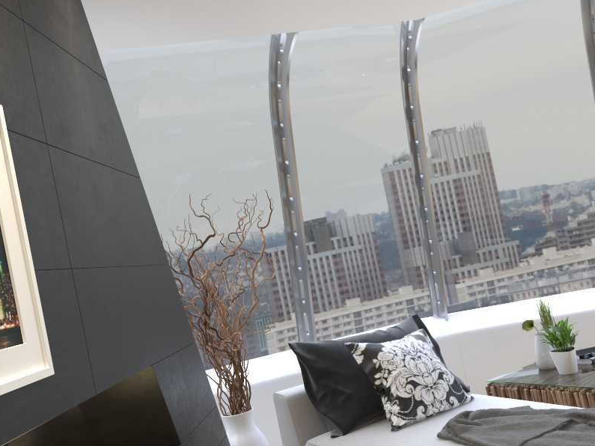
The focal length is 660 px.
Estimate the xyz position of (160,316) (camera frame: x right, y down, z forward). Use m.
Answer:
(-0.64, 0.44, 3.15)

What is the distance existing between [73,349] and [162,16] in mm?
2082

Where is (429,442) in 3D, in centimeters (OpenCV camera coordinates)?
(66, 110, 325)

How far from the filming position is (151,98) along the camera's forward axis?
5.02 meters

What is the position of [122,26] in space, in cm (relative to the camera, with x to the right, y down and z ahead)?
(-94, -105, 365)

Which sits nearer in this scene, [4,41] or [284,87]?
[4,41]

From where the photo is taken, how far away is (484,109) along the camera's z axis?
18.2ft

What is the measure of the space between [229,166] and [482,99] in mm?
2180

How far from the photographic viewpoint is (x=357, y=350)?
12.8 ft

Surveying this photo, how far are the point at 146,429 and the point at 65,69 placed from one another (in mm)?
1580

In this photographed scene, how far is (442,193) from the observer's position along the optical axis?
19.1ft

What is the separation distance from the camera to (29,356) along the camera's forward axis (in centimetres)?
186

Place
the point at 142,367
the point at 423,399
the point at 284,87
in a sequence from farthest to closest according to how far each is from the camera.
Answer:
the point at 284,87
the point at 423,399
the point at 142,367

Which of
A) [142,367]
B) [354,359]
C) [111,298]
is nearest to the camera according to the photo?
[111,298]

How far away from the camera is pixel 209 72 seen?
504 centimetres

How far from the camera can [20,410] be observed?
178 centimetres

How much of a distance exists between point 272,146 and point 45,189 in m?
3.27

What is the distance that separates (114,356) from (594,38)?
4.43 m

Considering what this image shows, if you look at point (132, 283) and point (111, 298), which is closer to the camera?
point (111, 298)

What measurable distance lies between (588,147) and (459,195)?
113 cm

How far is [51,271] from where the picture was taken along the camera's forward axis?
2.14 metres

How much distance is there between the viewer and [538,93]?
213 inches

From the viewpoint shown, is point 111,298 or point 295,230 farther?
point 295,230
